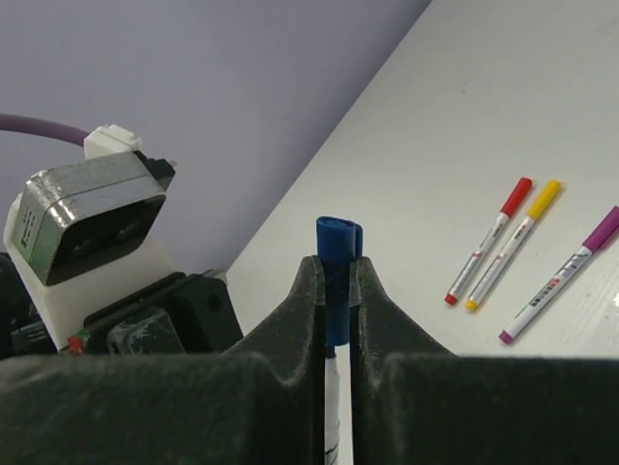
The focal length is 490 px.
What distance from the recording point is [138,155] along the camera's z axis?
0.622ft

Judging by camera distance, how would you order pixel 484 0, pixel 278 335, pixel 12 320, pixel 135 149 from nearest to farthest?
pixel 278 335
pixel 135 149
pixel 12 320
pixel 484 0

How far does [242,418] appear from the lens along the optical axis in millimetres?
35

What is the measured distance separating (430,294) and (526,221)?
0.11 m

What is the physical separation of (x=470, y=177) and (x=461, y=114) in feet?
0.37

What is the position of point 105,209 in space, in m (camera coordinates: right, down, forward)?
(-0.068, -0.008, 0.166)

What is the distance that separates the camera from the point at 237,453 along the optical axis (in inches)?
1.33

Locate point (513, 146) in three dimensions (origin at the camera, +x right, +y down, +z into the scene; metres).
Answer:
(0.215, -0.091, 0.495)

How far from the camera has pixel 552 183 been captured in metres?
0.42

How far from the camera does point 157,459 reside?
0.105 ft

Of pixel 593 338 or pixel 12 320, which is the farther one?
pixel 593 338

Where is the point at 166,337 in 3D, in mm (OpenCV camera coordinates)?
(-55, 40, 192)

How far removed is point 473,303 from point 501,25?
421 millimetres

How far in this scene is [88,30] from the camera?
0.64m

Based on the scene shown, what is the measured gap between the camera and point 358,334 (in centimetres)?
8.8

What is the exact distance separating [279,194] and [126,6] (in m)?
0.35

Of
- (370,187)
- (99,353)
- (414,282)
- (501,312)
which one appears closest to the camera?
(99,353)

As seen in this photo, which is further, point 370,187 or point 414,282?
point 370,187

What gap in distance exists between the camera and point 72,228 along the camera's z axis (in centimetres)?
16.0

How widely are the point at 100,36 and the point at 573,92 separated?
23.12 inches

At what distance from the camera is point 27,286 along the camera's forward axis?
18.5cm

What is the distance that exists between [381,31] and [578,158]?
506 millimetres

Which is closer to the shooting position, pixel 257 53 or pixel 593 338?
pixel 593 338
